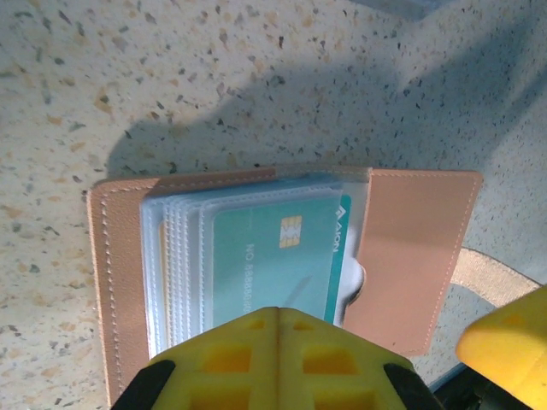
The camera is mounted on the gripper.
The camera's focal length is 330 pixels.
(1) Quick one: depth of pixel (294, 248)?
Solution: Roughly 0.118 m from the viewpoint.
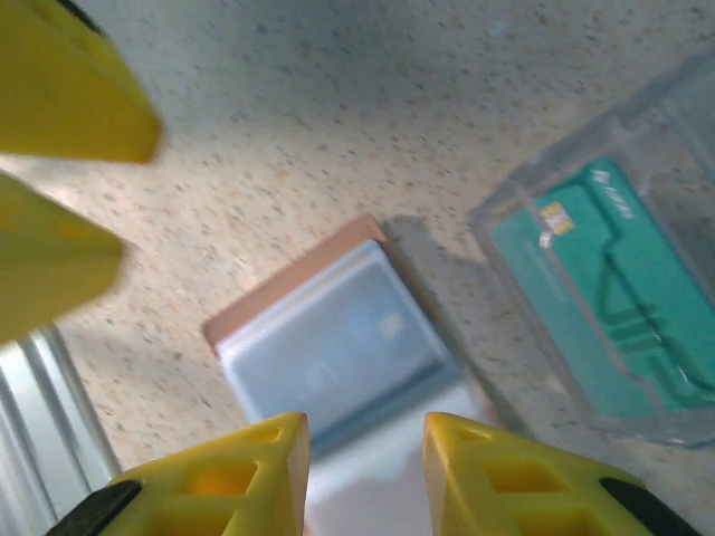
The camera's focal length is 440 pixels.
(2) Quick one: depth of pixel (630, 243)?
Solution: Roughly 0.141 m from the viewpoint.
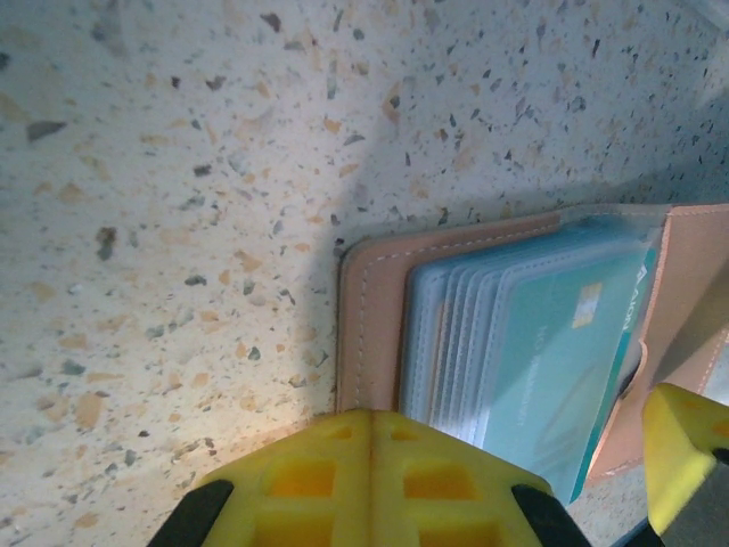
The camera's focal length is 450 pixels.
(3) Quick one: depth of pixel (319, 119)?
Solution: Roughly 0.066 m from the viewpoint.
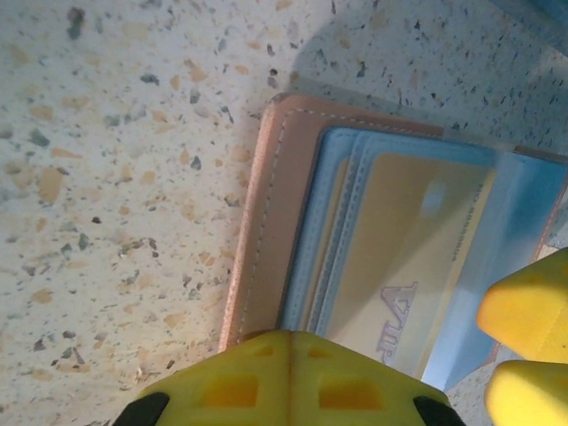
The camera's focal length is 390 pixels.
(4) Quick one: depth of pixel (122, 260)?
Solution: Roughly 0.072 m from the viewpoint.
